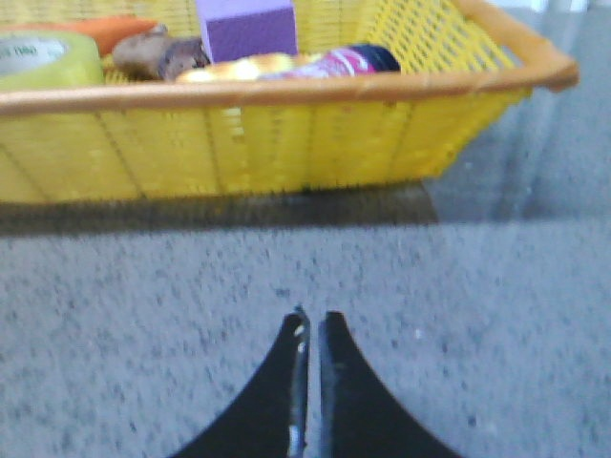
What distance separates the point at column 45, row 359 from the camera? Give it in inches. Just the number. 7.2
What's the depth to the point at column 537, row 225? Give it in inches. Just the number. 9.5
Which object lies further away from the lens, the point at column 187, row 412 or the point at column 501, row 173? point at column 501, row 173
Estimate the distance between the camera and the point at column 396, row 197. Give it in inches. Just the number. 10.4
